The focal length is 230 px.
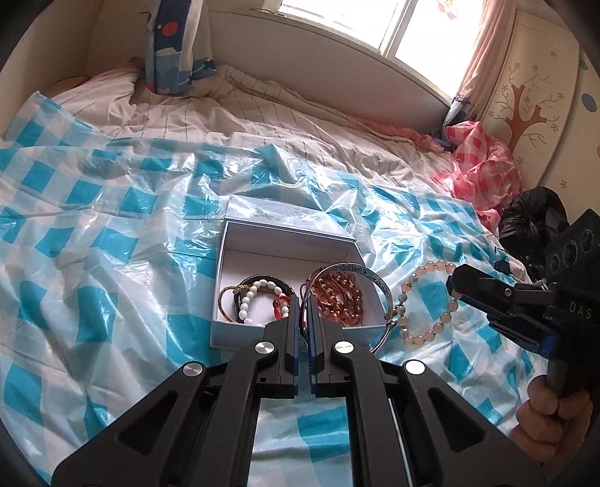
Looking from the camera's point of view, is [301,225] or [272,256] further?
[301,225]

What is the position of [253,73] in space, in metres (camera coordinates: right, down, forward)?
(-0.180, -0.687, 0.739)

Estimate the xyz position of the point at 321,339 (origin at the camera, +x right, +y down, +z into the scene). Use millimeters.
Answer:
(10, 38, 88)

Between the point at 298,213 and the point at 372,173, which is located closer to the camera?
the point at 298,213

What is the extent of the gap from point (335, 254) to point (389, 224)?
0.191 meters

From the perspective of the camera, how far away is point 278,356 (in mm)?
80

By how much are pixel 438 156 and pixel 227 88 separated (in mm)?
1040

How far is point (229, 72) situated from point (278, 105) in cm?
26.1

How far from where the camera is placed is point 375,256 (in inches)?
14.52

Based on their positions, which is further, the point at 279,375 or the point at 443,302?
the point at 443,302

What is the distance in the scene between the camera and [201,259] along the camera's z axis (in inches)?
10.28

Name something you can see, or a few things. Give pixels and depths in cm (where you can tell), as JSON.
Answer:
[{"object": "black bag", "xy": [532, 217]}, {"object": "patterned pillow", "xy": [173, 41]}, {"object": "blue-and-white checked plastic sheet", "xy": [93, 239]}, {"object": "red checked bag", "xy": [483, 160], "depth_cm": 84.3}, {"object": "thin metal bangle", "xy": [359, 271]}, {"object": "white bead bracelet", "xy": [248, 298]}]

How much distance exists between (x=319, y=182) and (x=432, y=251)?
0.912 ft

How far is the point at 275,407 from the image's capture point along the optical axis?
169 mm

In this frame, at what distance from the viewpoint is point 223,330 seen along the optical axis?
17.8 cm

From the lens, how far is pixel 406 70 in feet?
2.992

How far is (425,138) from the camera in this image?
1.036m

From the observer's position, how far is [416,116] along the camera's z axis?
1029 millimetres
